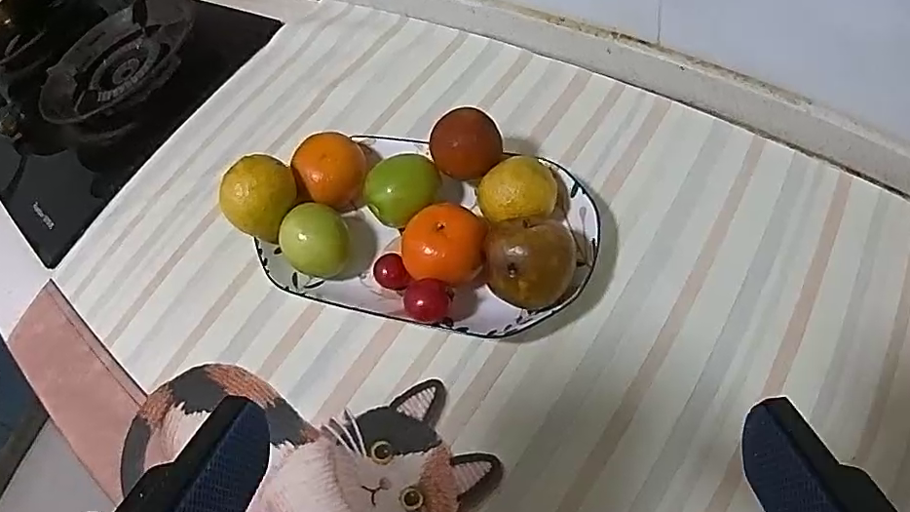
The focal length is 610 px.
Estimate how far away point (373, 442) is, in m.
0.392
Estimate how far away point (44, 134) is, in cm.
64.3
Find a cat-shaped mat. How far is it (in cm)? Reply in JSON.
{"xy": [322, 473], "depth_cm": 38.2}
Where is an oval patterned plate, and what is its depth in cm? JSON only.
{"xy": [508, 316], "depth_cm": 42.0}
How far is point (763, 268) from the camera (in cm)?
43.2
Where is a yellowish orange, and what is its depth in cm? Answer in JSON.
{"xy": [257, 192], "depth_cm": 42.5}
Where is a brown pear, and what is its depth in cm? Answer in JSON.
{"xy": [529, 260], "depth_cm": 37.6}
